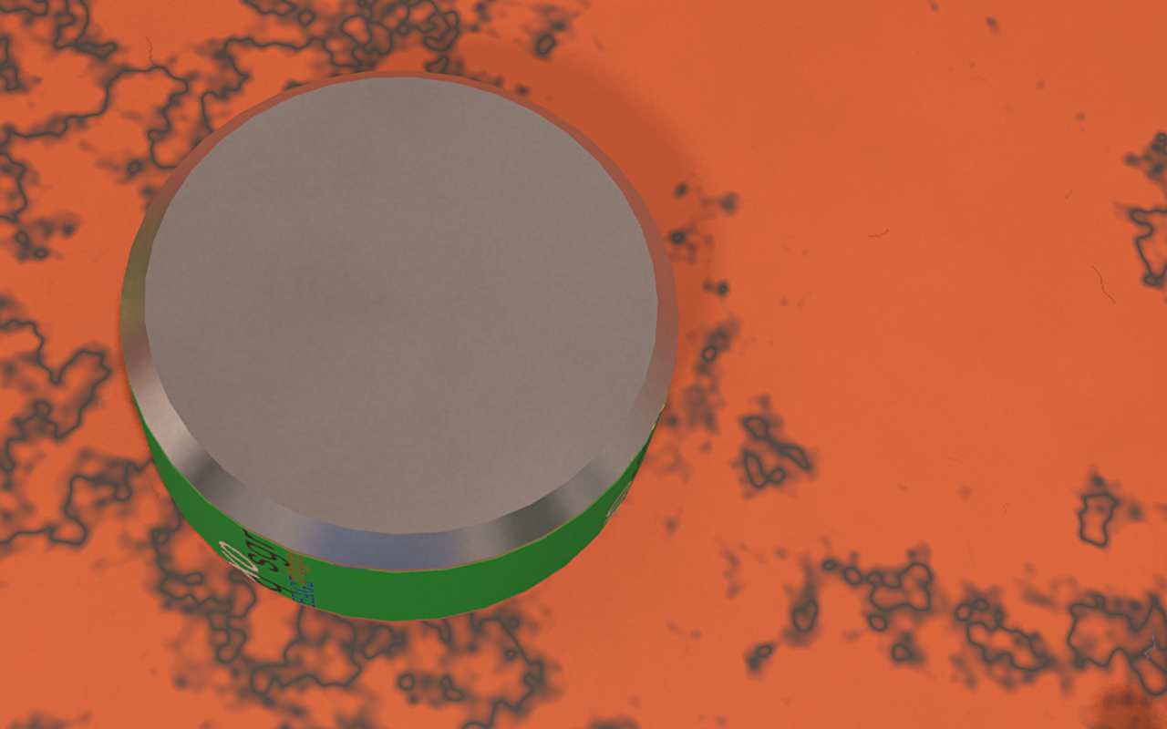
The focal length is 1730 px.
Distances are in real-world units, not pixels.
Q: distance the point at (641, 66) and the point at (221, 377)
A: 11.3 cm or so.
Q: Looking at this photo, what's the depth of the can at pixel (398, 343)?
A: The can at pixel (398, 343) sits about 25.8 cm away.
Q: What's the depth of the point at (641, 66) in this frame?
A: The camera is 32.5 cm from the point at (641, 66).
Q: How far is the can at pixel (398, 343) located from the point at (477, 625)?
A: Approximately 5.0 cm.
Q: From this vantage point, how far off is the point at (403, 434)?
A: Around 25.2 cm.
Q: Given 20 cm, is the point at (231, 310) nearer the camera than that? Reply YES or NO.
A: NO
